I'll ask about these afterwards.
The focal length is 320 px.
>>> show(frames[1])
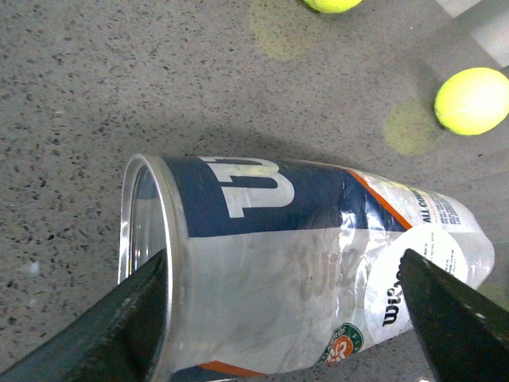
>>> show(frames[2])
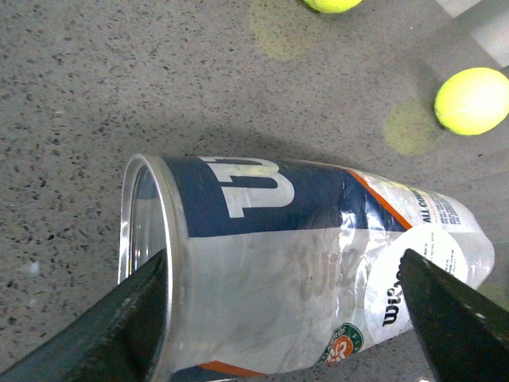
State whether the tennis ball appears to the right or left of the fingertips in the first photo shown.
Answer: Right.
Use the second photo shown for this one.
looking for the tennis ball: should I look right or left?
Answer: Right.
